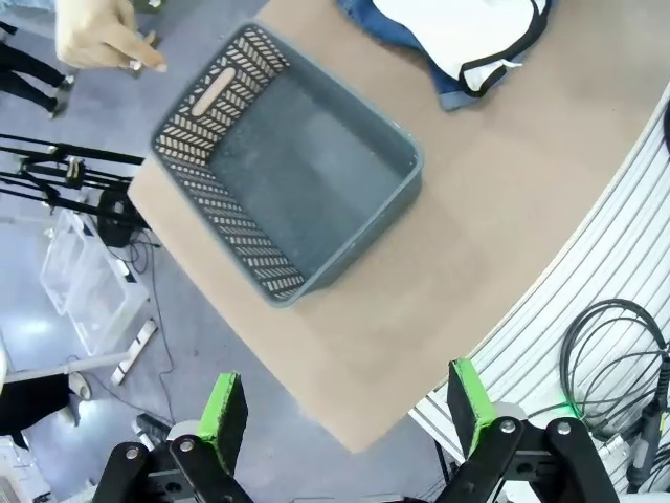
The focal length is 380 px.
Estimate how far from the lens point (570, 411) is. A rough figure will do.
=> Roughly 49 centimetres from the viewpoint.
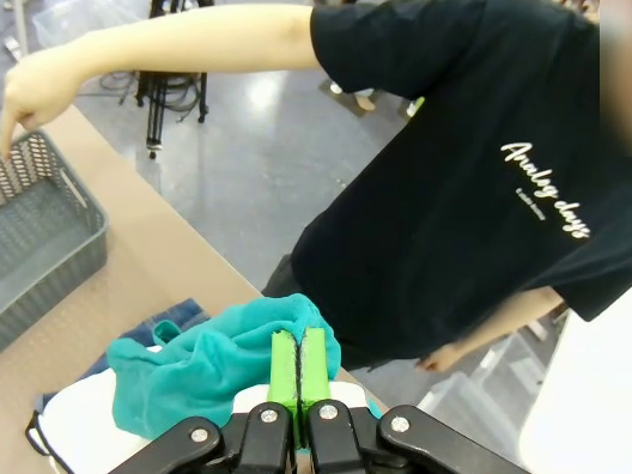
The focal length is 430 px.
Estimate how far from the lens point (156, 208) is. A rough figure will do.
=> Roughly 69 centimetres from the viewpoint.
